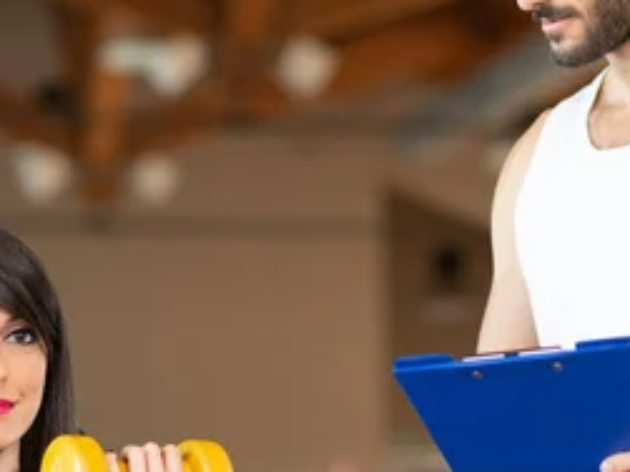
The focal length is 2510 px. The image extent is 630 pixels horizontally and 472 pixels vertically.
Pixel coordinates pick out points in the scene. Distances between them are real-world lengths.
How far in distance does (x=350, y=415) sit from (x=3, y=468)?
51.9 ft

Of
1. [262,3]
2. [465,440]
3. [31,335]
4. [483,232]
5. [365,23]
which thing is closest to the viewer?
[465,440]

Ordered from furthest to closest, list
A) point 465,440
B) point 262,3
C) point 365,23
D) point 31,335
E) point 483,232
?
1. point 483,232
2. point 365,23
3. point 262,3
4. point 31,335
5. point 465,440

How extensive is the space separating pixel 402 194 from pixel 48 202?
2.88 meters

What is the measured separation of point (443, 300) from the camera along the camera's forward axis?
19.7 metres

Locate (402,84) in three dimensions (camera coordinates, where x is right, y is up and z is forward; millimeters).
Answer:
(644, 1115, 18442)

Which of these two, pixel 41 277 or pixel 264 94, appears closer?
pixel 41 277

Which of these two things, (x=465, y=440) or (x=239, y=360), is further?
(x=239, y=360)

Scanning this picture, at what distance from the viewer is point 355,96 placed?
59.6 ft

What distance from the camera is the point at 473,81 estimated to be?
602 inches

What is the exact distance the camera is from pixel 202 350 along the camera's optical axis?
1766cm

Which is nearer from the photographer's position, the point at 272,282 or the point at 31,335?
the point at 31,335

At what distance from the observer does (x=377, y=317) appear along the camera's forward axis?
18069 millimetres

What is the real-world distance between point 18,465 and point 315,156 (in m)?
15.9

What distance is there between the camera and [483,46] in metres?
15.7

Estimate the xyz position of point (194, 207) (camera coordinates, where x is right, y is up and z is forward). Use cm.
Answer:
(-86, 21, 1785)

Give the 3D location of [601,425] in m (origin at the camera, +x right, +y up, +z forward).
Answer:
(0.20, -0.13, 1.72)

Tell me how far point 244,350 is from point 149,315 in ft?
2.37

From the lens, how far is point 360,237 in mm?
17965

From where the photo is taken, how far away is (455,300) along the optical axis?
19.6m

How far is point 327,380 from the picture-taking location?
17930mm

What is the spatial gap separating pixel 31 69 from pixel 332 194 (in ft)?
7.68

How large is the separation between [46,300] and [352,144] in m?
16.0
